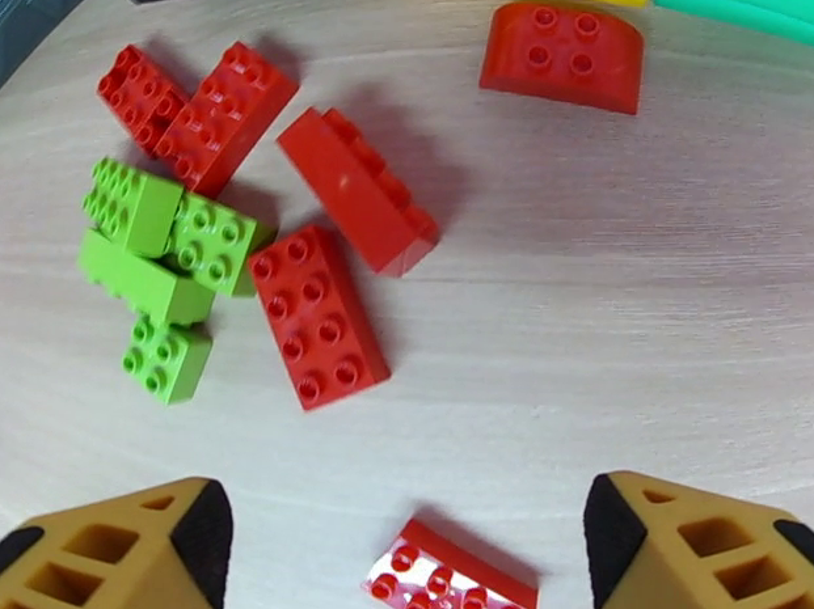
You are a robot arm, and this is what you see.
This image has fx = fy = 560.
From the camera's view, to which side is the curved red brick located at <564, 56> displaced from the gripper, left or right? right
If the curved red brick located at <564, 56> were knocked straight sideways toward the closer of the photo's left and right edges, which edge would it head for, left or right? right
